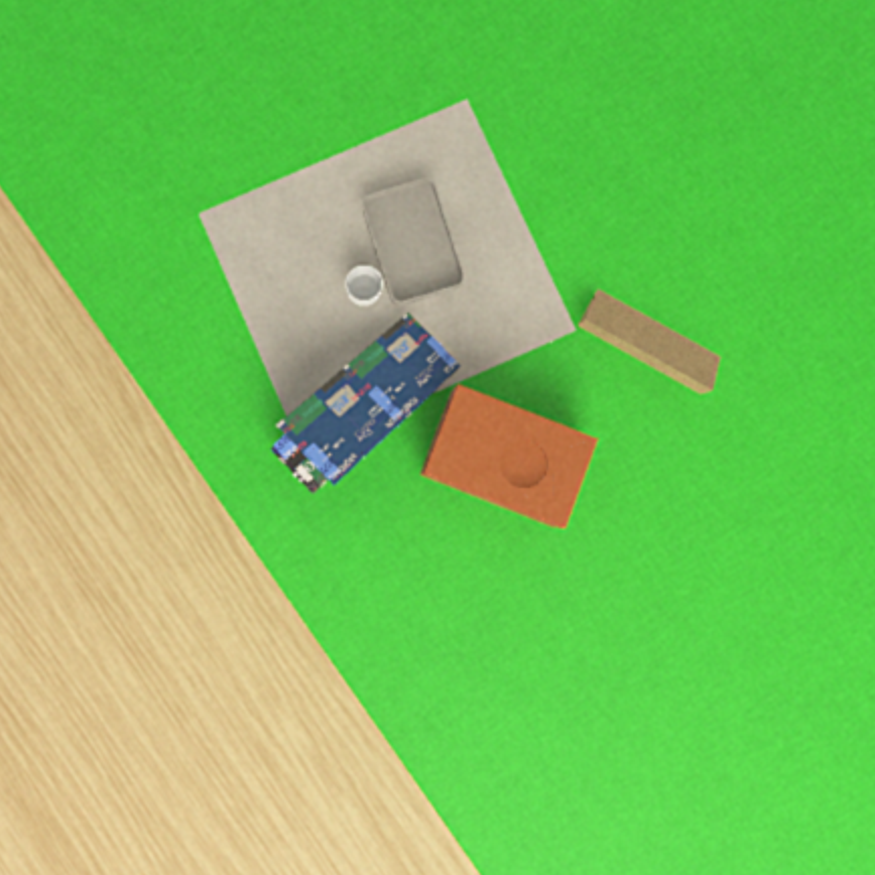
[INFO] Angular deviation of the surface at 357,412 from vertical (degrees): 63°
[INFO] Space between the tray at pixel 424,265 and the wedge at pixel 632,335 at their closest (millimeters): 123 mm
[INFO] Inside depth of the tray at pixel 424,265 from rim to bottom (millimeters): 14 mm
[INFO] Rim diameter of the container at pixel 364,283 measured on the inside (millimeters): 34 mm
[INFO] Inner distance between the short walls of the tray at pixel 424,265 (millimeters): 113 mm
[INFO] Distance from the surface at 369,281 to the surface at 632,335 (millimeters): 265 mm
